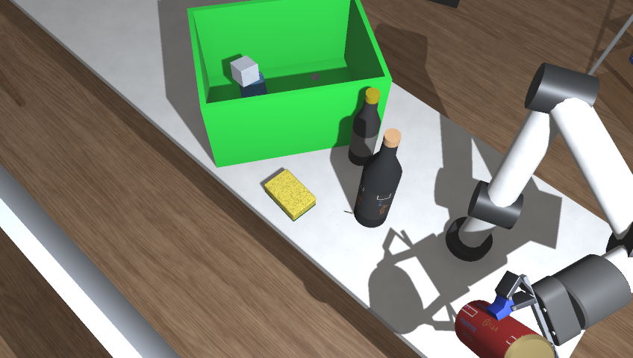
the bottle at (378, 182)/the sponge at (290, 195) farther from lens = the sponge
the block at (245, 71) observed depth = 1.136m
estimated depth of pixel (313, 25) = 1.211m
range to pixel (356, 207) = 1.050m
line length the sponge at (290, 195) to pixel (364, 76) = 0.348m
